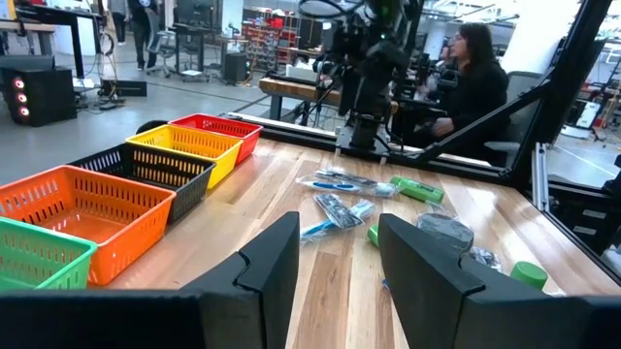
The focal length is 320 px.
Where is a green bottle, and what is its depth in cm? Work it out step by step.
Pixel: (412, 188)
Edge pixels: (391, 182), (442, 199)
Size in pixels = √((442 - 391)² + (199 - 182)²) = 54 px
True size ≈ 9.5 cm
Distance from the camera = focal length · true size / size in pixels = 320 · 9.5 / 54 = 56.3 cm
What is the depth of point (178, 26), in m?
4.10
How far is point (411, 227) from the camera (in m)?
0.09
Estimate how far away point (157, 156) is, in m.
0.47
